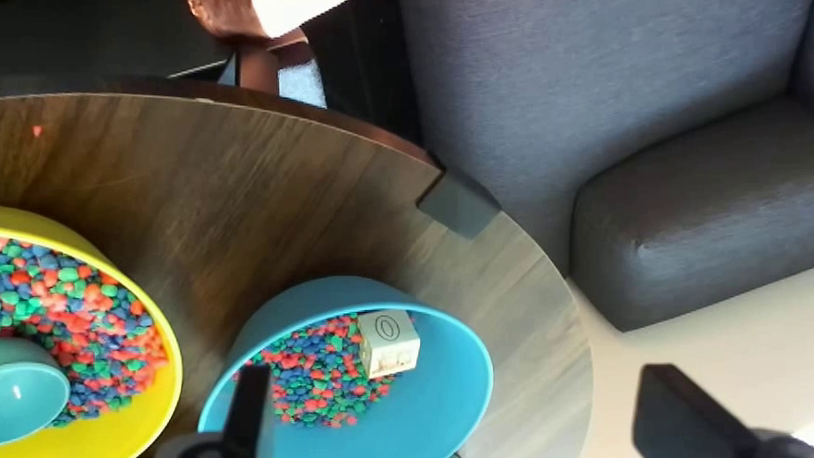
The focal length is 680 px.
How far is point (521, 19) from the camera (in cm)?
103.2
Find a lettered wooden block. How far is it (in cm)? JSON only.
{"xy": [390, 344], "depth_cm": 39.5}
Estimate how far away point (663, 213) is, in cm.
119.0
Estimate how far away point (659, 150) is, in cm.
125.4
